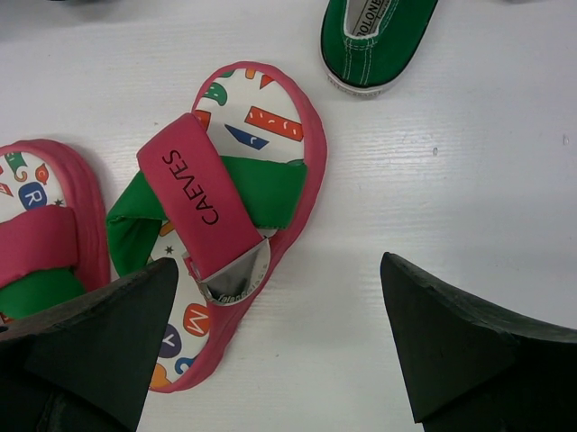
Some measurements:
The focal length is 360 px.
If x runs from the photo's left edge rightward, is the flip-flop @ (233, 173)'s x minus the green sneaker's x positive? Answer: no
If someone who confuses left with right were asked to point at the object on the right here, which would they point at, the green sneaker or the flip-flop? Answer: the flip-flop
With a dark bar growing down from the image's top, would the flip-flop stay uncovered longer than the green sneaker? Answer: yes
